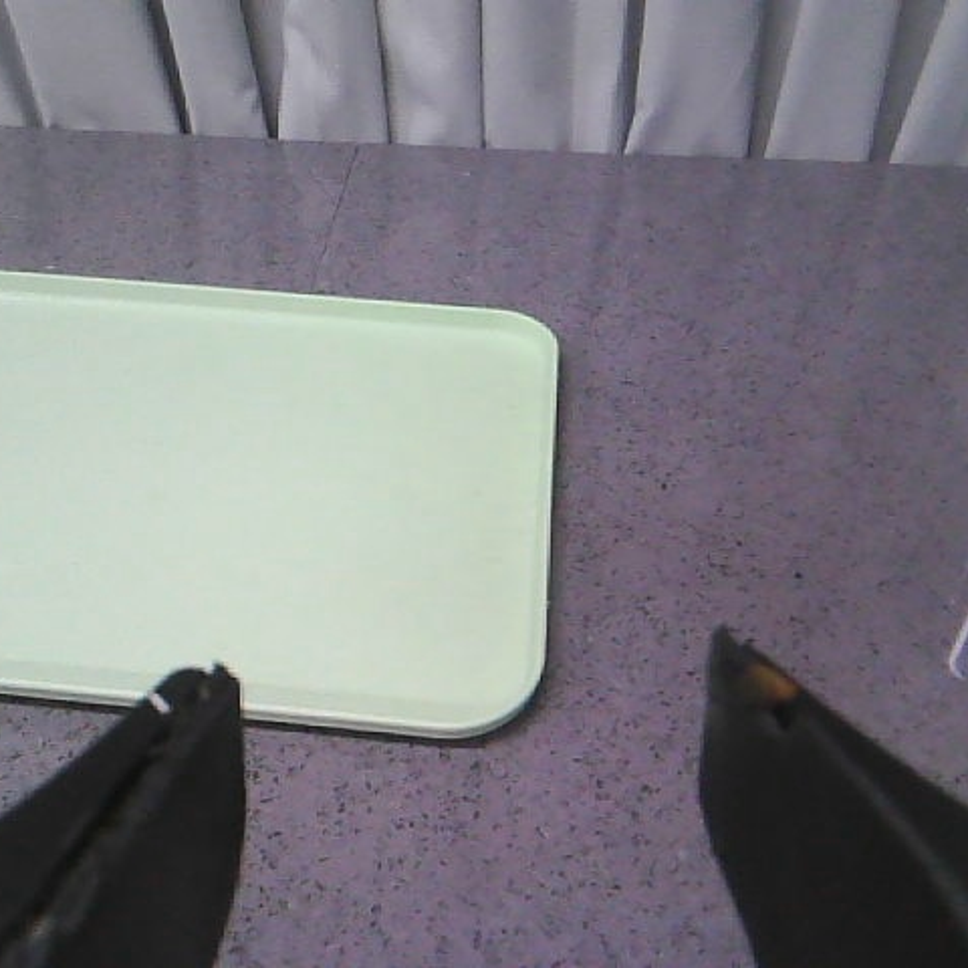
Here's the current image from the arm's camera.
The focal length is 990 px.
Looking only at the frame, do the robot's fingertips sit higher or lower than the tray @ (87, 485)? lower
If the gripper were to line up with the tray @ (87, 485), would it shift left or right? left
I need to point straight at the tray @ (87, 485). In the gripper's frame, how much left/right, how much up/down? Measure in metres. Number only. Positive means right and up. -0.162, -0.092
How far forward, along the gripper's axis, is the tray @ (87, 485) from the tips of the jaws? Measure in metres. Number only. 0.305
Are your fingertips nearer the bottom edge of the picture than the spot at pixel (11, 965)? no
